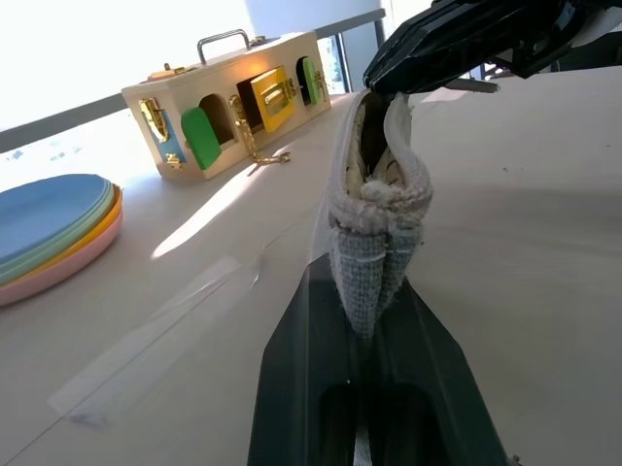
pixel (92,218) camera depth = 35.8 cm.
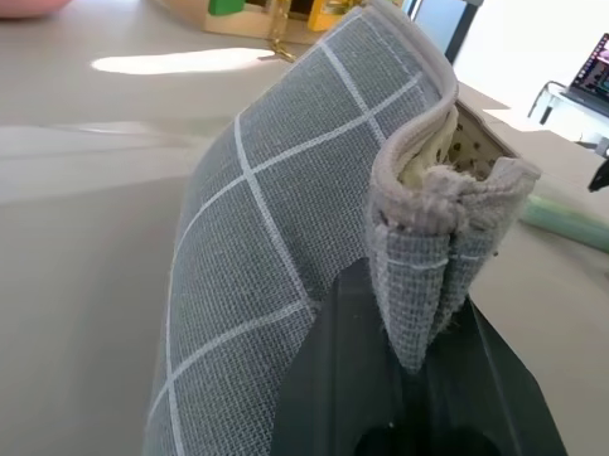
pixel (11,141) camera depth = 23.3 cm.
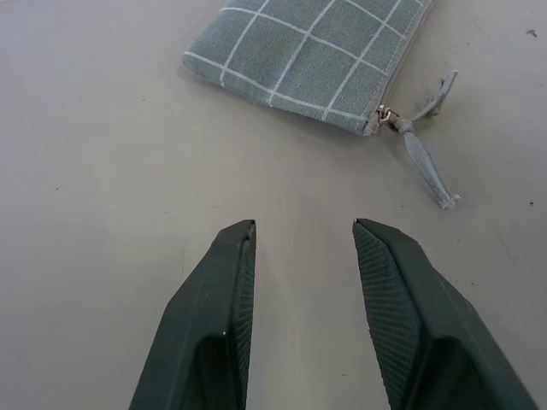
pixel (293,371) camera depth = 10.7 cm.
